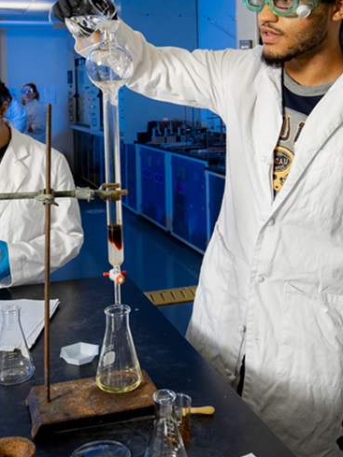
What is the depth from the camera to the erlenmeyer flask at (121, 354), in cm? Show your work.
Edge pixels: (119, 304), (119, 394)
Actual size across the view ≈ 17.1 cm
Size in pixels = 394 - 304 = 90 px
Focal length ≈ 620 px
Depth = focal length · actual size / size in pixels = 620 · 17.1 / 90 = 117.8 cm
